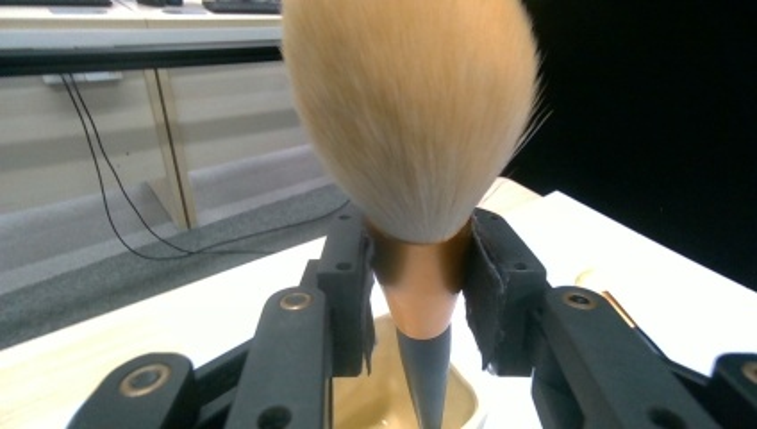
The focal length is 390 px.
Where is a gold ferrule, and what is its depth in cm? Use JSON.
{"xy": [418, 270], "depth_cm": 9.0}
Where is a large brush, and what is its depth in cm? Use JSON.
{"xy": [413, 68], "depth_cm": 6.0}
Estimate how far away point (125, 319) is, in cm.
35.0
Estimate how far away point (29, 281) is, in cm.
116.3
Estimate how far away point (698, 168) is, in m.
0.820
